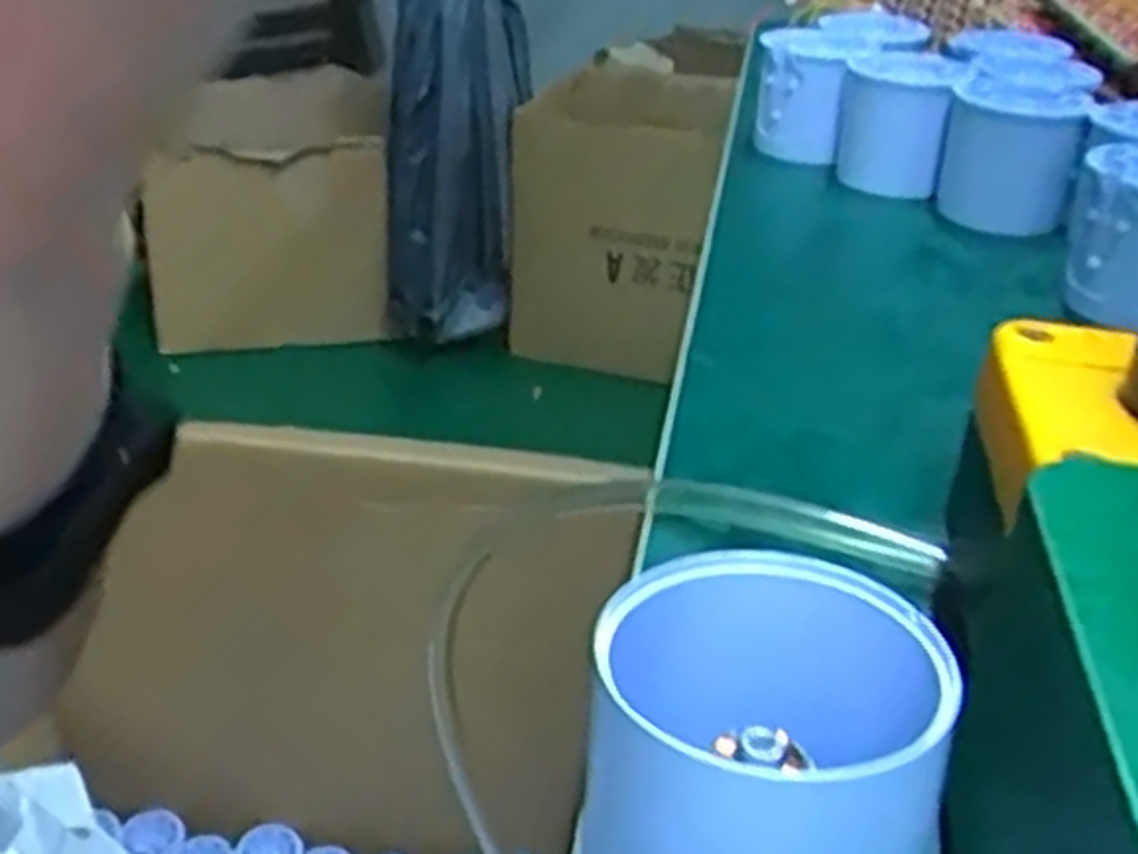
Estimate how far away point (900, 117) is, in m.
0.509
